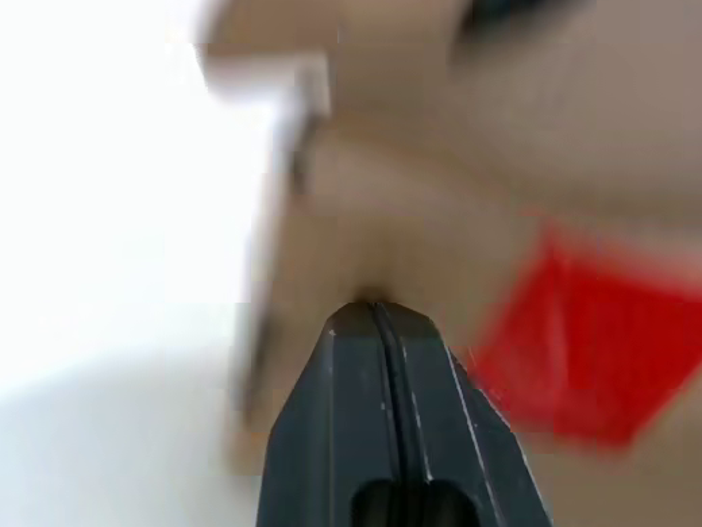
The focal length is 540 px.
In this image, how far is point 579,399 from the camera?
0.329 ft

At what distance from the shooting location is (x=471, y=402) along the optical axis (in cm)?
6.5

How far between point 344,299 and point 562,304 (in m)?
0.04

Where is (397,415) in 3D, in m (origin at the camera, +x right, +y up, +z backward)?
(0.006, -0.018, -0.063)

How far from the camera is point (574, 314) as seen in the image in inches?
3.72

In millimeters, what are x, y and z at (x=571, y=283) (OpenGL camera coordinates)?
(38, -3, -92)

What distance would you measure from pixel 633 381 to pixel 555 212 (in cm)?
3.6

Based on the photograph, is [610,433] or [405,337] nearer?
[405,337]

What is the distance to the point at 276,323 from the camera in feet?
0.32

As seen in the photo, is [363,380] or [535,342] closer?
[363,380]

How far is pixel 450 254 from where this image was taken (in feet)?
0.30

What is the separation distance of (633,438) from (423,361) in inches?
2.40

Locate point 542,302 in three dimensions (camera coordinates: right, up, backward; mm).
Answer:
(34, -7, -95)

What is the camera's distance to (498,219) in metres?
0.09

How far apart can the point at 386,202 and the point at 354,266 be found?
1.3 cm

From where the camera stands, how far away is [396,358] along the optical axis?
7.0 cm

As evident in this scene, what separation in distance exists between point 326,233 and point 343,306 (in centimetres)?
1.3

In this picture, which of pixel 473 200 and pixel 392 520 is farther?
pixel 473 200

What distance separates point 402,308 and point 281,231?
2.7 centimetres

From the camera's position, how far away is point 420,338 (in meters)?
0.07

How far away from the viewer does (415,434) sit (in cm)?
6.0
